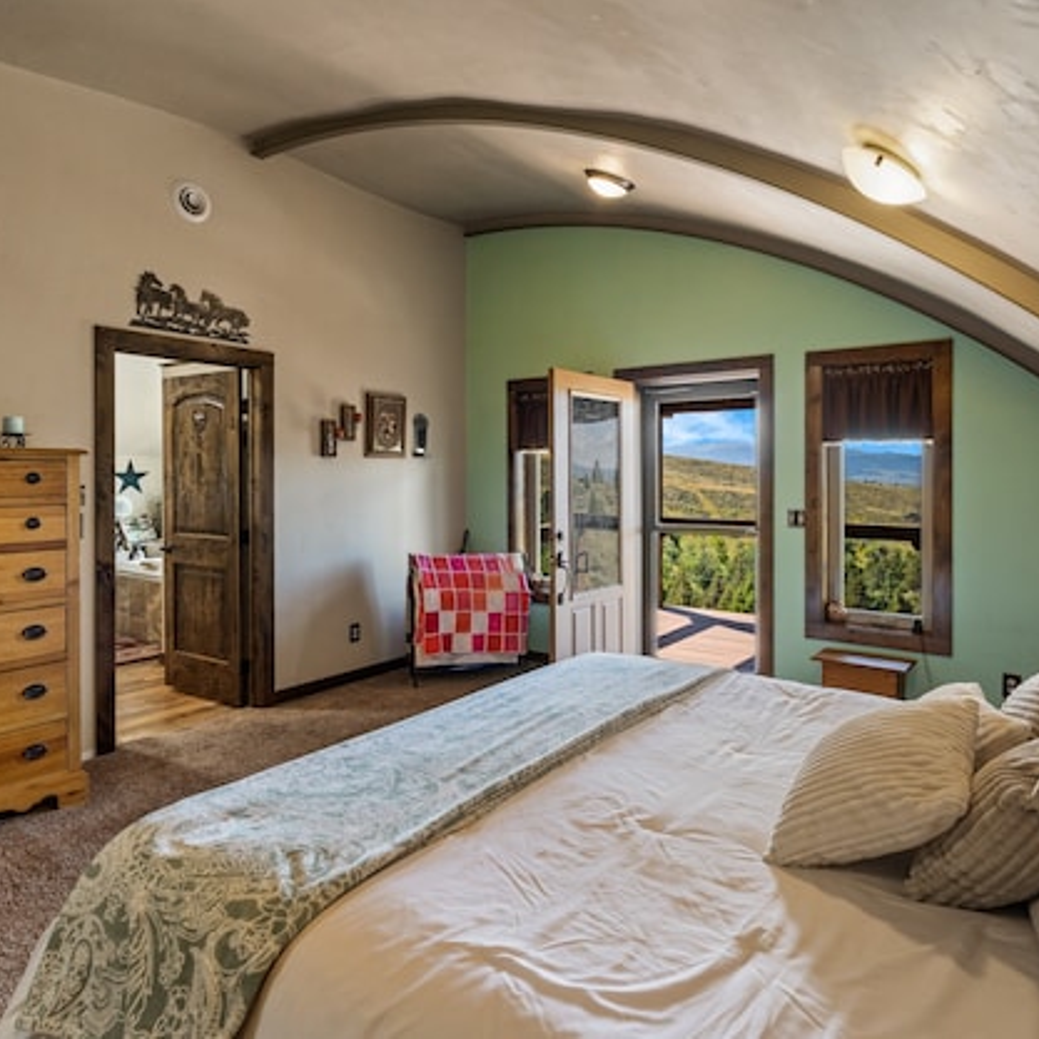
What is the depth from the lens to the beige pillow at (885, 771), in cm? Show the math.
Edges: (784, 797), (970, 797)
Physical size across the view: about 31.6 cm
Size in the image = 970 - 784 = 186 px
Focal length: about 770 px
Depth = focal length * physical size / size in the image = 770 * 31.6 / 186 = 130.8 cm
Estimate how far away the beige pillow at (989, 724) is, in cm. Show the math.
Edges: (950, 682), (1005, 751)
Physical size across the view: about 16.8 cm
Size in the image = sqrt((1005 - 950)^2 + (751 - 682)^2) = 88 px
Depth = focal length * physical size / size in the image = 770 * 16.8 / 88 = 147.0 cm
